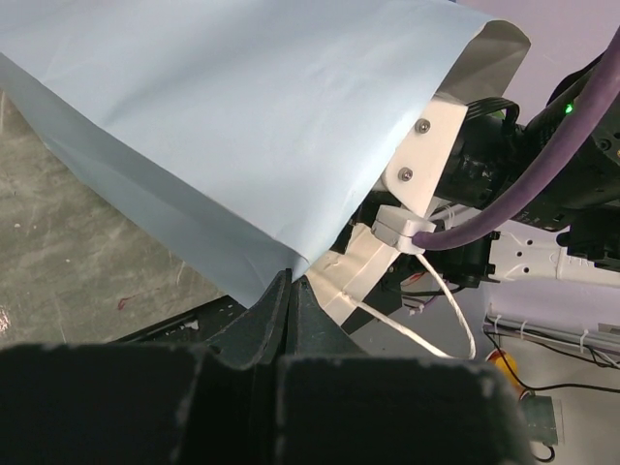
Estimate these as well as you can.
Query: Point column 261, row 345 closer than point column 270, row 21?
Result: yes
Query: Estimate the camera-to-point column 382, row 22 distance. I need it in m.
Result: 0.167 m, roughly.
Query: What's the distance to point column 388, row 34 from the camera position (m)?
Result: Its depth is about 0.164 m.
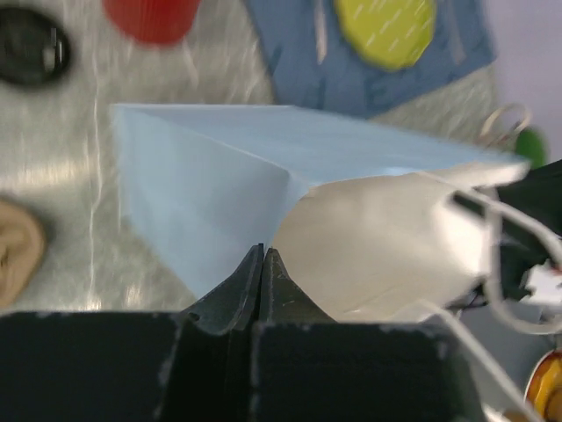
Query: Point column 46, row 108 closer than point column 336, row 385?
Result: no
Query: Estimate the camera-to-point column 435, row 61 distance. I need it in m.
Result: 0.613 m, roughly.
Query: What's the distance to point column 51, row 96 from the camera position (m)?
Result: Its depth is about 0.373 m.
